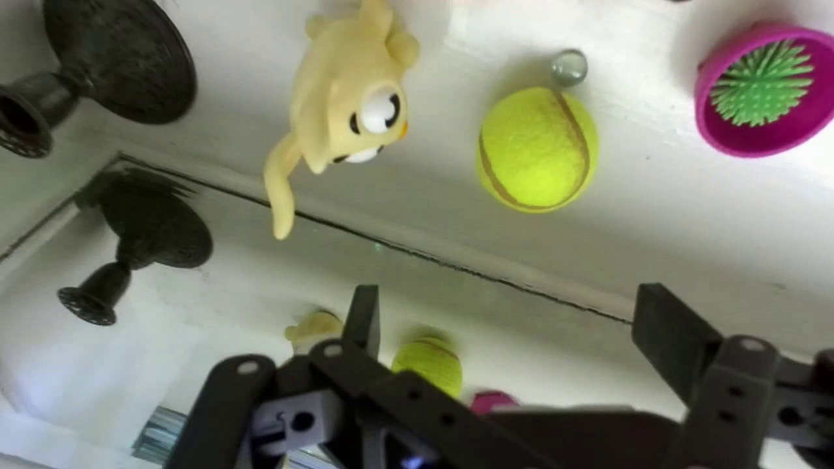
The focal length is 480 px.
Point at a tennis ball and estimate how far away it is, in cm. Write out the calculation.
Position in the image: (537, 141)
Opposite edges: (520, 210), (554, 93)
Size in the image = √((554 − 520)² + (210 − 93)²) = 122 px
True size ≈ 5.9 cm
Distance = focal length × true size / size in the image = 480 × 5.9 / 122 = 23.2 cm
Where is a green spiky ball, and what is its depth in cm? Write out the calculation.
Position in the image: (757, 92)
Opposite edges: (745, 55), (783, 115)
Size in the image = √((783 − 745)² + (115 − 55)²) = 71 px
True size ≈ 3.4 cm
Distance = focal length × true size / size in the image = 480 × 3.4 / 71 = 23.0 cm
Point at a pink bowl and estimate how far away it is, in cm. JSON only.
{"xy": [748, 142], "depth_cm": 23.4}
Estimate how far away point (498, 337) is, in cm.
42.3
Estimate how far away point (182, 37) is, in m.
0.292
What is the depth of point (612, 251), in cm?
33.7
